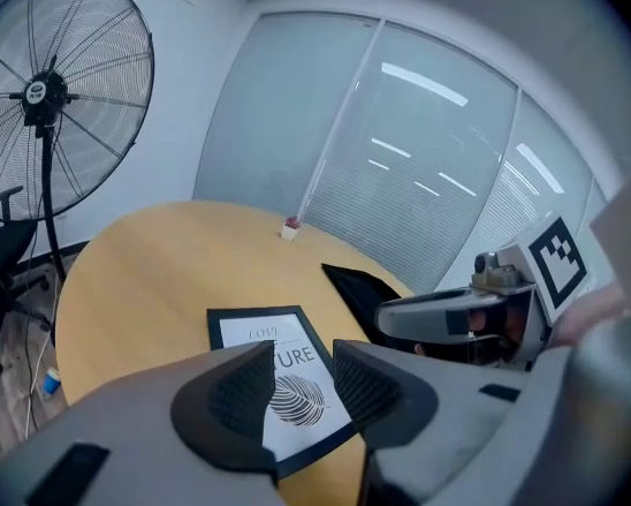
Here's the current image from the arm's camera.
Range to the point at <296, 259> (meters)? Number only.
0.493
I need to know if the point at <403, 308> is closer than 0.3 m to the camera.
Yes
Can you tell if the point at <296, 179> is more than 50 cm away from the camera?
Yes
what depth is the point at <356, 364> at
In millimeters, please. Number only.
74
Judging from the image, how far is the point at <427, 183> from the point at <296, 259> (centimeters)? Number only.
98.1
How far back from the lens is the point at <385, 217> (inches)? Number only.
42.0
